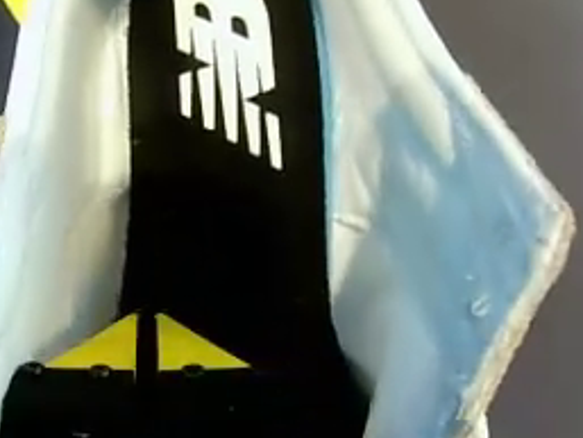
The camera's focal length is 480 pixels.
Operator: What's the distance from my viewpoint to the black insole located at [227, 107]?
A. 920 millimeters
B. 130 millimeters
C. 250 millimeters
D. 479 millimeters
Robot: B
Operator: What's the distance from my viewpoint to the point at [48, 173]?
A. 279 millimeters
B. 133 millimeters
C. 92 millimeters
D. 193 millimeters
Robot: C
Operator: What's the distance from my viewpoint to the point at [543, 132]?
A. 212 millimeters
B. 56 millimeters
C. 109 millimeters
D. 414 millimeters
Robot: A
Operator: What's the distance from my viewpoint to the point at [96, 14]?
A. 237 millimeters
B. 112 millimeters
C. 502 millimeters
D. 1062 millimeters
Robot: B
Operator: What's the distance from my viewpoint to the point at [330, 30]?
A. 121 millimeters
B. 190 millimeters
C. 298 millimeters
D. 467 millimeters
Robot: A
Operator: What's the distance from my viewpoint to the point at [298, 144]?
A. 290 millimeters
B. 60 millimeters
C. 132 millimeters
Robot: C
